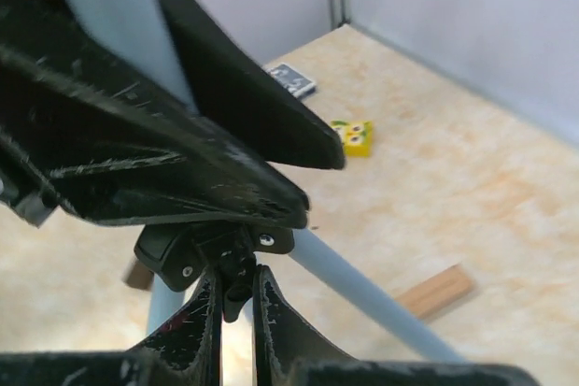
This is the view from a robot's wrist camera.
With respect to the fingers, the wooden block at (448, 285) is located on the right.
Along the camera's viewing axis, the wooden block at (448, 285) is 36.8 centimetres out.
